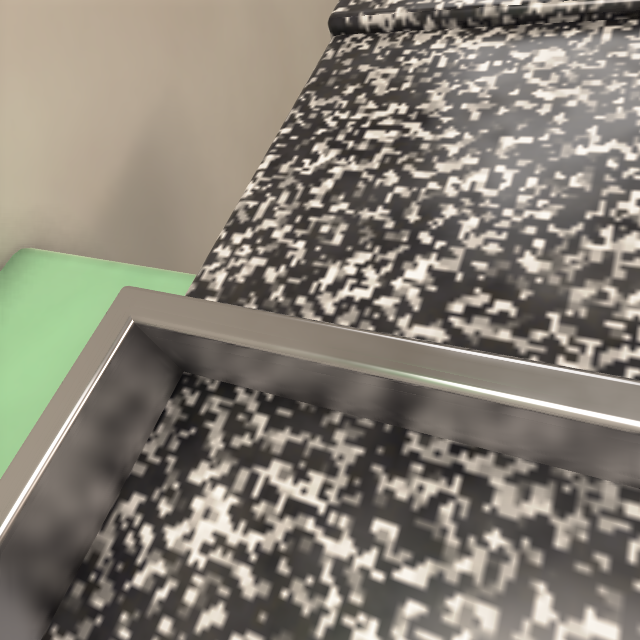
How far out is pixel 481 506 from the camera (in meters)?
0.170

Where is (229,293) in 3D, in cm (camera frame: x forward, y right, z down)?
(24.8, -4.1, -1.2)

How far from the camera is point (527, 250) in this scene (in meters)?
0.217

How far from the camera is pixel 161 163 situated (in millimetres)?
512

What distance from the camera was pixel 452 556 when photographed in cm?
16.5

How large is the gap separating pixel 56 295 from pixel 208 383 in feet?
0.617

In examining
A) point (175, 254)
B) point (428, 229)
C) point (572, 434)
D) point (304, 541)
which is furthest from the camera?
point (175, 254)

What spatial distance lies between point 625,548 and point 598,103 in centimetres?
19.1

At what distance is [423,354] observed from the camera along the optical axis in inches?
6.27

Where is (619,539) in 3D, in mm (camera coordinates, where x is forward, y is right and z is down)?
(156, 84, 62)

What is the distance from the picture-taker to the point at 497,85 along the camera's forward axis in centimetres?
27.4

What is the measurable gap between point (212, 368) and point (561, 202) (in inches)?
6.11

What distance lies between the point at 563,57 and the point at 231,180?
0.406 metres

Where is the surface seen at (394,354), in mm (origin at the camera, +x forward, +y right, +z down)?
(162, 22, 10)

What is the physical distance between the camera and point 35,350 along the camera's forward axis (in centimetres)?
33.6

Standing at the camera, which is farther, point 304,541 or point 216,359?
point 216,359

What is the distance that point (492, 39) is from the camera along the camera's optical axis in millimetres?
295

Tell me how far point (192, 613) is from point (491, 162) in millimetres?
214

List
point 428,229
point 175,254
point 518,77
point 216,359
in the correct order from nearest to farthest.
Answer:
point 216,359 < point 428,229 < point 518,77 < point 175,254

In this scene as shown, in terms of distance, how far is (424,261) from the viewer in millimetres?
228

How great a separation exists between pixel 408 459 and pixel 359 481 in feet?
0.059

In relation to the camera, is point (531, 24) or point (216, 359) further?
point (531, 24)

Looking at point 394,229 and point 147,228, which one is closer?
point 394,229
